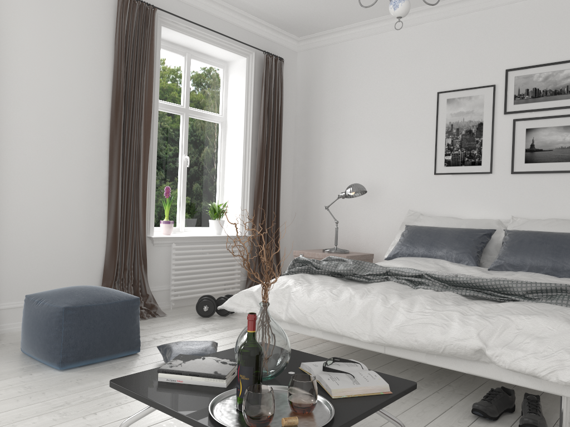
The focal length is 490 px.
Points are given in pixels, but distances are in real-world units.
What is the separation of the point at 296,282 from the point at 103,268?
6.22 feet

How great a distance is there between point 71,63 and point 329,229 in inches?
123

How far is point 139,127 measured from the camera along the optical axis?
14.0ft

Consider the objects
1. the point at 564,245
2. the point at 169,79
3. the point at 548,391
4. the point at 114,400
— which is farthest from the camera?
the point at 169,79

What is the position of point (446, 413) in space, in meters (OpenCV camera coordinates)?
(0.78, 0.97, 2.38)

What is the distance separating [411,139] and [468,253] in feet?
4.99

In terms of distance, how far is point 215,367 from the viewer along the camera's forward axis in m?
1.83

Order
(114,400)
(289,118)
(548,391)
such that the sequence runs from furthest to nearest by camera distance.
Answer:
(289,118) > (114,400) > (548,391)

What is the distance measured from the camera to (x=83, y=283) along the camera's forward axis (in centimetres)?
400

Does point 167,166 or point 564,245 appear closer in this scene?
point 564,245

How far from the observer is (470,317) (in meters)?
2.35

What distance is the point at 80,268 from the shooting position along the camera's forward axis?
397cm

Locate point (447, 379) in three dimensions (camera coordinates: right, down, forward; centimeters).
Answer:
(95, 97, 289)

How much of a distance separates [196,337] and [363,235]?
2391 mm

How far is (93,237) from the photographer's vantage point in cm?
405

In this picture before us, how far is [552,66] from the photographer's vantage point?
13.8ft

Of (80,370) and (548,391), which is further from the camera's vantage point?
(80,370)

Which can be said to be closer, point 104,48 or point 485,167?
point 104,48

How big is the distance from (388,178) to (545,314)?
3.06 m

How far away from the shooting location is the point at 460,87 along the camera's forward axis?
15.4 feet

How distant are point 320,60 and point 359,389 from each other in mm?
4707

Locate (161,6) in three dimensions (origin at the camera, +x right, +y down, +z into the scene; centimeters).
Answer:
(-112, -188, 448)

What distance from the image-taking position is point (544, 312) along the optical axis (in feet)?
7.47
